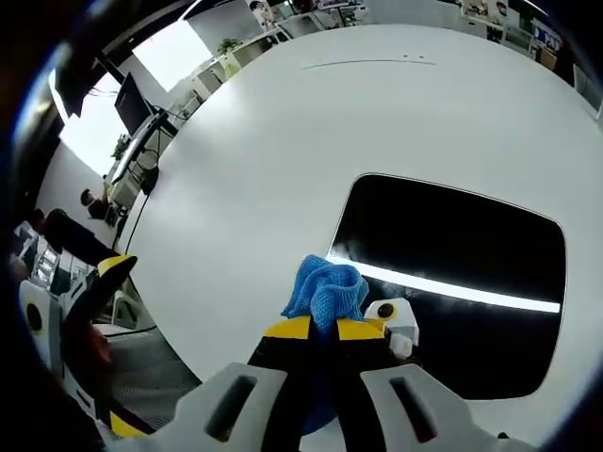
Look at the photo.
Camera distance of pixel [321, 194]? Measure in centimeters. Looks like 18.6 cm.
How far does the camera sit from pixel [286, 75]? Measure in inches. Approximately 14.8 in.
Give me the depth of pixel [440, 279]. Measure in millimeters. Maybe 115 mm.
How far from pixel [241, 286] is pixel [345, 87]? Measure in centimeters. About 32.6 cm apart.
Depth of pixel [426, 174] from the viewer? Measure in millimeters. Estimated at 155 mm.
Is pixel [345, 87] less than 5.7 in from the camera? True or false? False.
